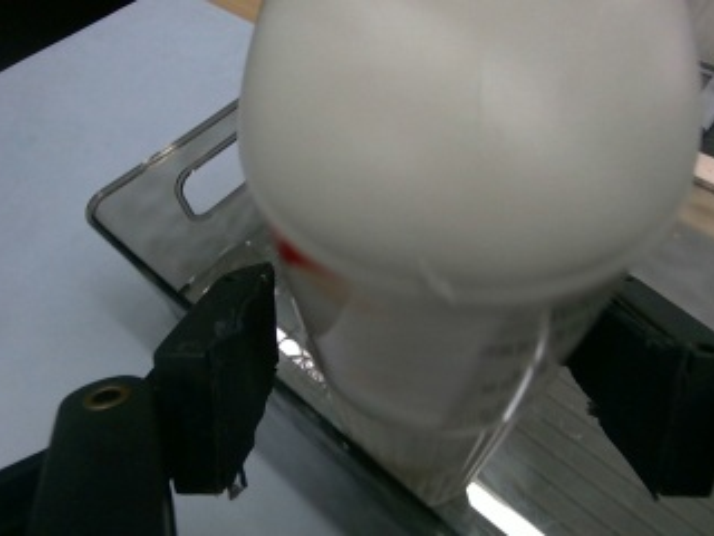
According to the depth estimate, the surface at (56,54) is 37.8 cm from the camera.
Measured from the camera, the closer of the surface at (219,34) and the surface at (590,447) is the surface at (590,447).
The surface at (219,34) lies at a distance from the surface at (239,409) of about 37.6 cm.
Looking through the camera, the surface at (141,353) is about 23.4 cm away.
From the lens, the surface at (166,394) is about 7.0 cm away.
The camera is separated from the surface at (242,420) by 7.9 cm.
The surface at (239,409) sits 7.8 cm from the camera.
